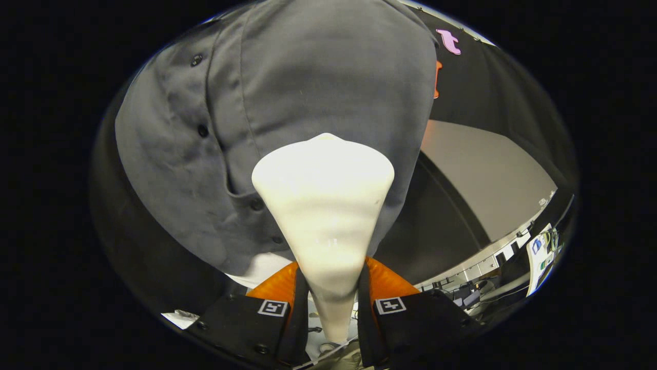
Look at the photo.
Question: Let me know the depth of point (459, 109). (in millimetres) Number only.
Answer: 705

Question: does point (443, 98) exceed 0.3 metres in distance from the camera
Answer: yep

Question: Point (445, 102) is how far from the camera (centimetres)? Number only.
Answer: 68.8

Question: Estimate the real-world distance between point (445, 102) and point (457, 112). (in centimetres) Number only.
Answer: 13.1

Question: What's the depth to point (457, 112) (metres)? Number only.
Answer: 0.728

